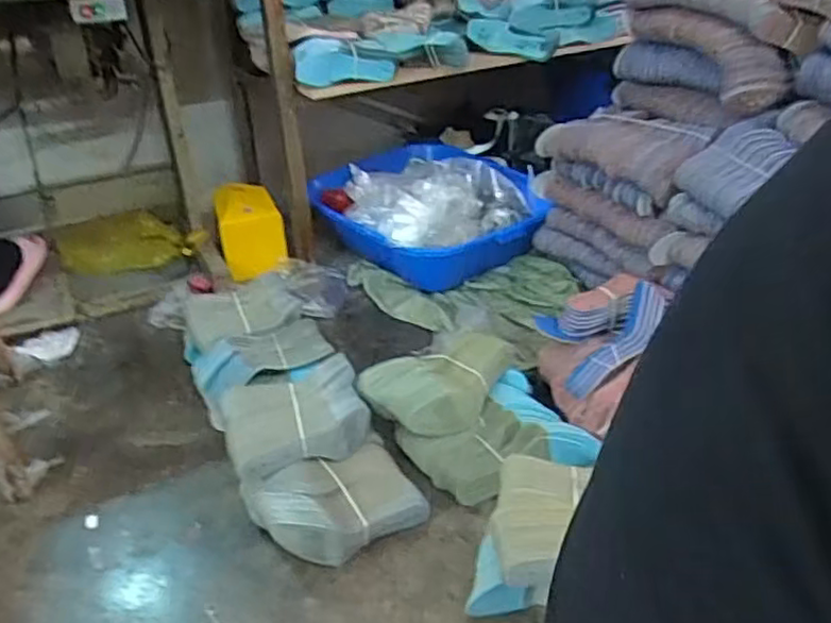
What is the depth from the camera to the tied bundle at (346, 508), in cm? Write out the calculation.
Opposite edges: (266, 533), (410, 479)
Actual size across the line of sight ≈ 24.3 cm
Size in pixels = √((410 - 266)² + (533 - 479)²) = 154 px
Focal length ≈ 690 px
Distance from the camera = focal length × actual size / size in pixels = 690 × 24.3 / 154 = 108.9 cm
